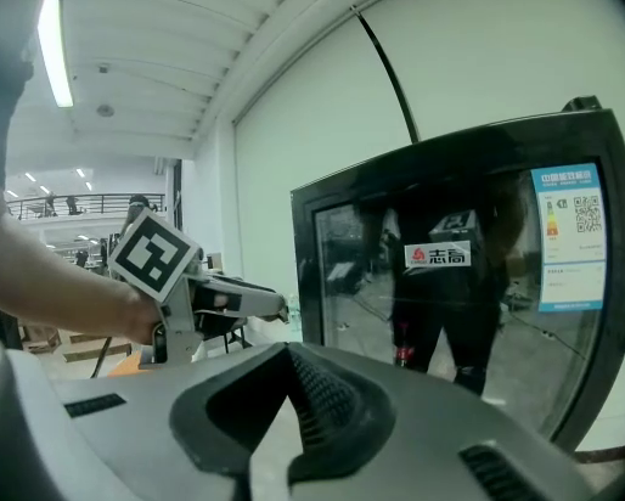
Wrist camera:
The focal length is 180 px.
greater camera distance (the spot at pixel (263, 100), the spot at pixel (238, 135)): the spot at pixel (238, 135)
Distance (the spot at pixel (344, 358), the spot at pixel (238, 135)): 2.4 metres
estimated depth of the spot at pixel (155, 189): 5.1 metres
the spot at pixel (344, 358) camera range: 0.1 metres
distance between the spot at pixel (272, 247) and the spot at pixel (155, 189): 6.8 metres
